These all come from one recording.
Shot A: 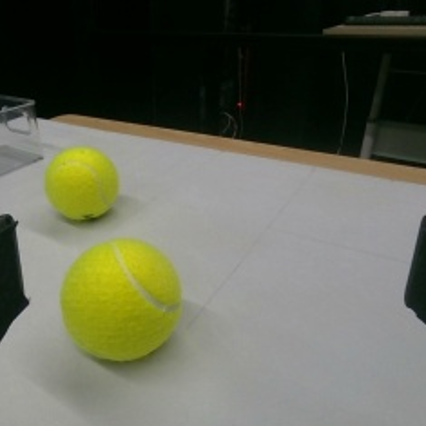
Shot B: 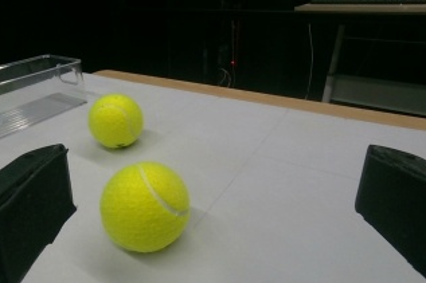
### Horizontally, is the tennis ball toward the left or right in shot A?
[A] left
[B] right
[A]

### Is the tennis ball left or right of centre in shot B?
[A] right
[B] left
[B]

